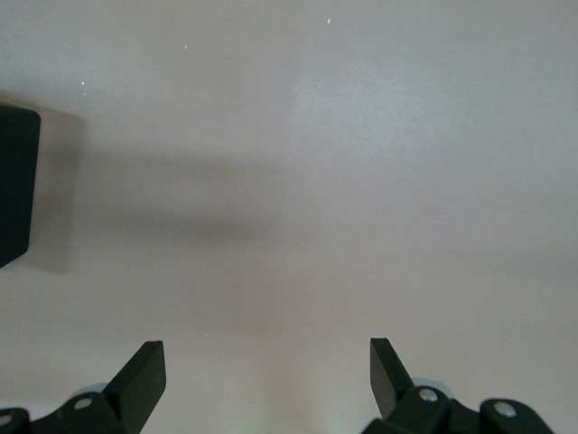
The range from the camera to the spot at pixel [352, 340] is 0.581 metres.
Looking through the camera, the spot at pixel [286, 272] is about 0.553 metres away.
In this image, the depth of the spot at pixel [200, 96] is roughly 0.493 metres.
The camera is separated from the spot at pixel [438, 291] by 0.561 metres.
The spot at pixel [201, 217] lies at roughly 0.533 metres from the camera.
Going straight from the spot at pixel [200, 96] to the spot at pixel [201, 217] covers 0.176 metres.
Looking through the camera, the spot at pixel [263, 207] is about 0.529 metres away.
